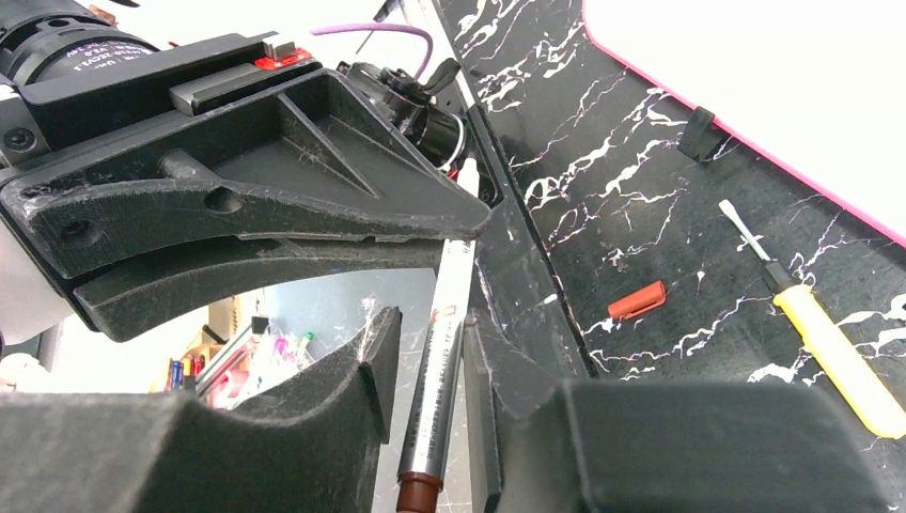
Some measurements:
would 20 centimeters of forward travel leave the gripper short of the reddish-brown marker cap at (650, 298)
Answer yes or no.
no
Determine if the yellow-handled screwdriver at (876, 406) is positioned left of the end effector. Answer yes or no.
no
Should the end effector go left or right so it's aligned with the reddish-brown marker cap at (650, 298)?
right
